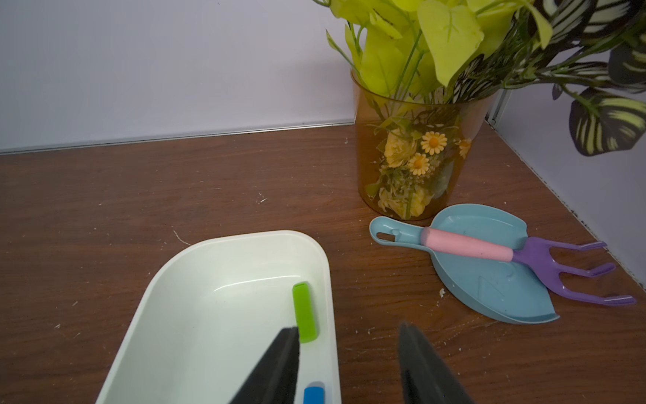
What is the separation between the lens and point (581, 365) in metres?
0.219

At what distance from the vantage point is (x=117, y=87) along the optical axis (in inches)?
19.51

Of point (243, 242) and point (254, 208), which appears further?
point (254, 208)

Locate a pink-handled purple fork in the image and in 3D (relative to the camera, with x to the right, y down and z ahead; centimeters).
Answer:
(528,257), at (24.5, 6.1, 28.1)

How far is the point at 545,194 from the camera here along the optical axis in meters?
0.373

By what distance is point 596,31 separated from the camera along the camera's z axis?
0.471ft

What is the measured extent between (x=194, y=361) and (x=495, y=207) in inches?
16.81

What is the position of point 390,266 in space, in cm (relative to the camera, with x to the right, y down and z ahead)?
(8.6, 7.6, 30.9)

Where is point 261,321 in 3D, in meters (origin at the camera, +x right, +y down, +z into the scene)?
(-0.065, 0.121, 0.274)

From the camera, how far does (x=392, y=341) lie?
251 mm

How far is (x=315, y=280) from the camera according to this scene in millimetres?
285

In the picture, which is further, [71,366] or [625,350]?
[71,366]

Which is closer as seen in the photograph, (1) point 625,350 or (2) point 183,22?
(1) point 625,350

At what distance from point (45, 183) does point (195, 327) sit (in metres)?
0.479

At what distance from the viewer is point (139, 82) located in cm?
49.0

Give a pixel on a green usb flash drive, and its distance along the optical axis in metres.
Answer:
[305,317], 0.265 metres

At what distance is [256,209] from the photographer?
407mm

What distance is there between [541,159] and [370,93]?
0.398 m

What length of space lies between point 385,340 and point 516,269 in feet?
0.589
